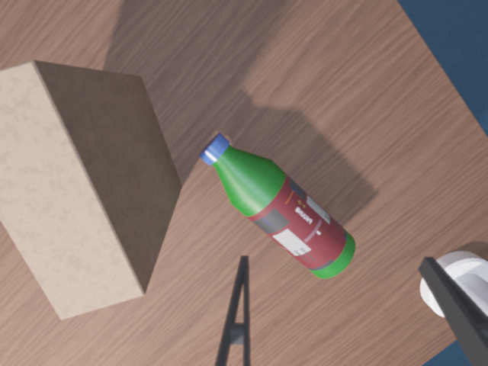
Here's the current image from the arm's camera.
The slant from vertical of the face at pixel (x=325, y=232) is 58°.
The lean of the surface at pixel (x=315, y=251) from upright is 81°.
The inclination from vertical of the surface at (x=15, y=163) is 90°.
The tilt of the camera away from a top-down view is 18°.
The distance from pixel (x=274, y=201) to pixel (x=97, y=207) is 17 centimetres.
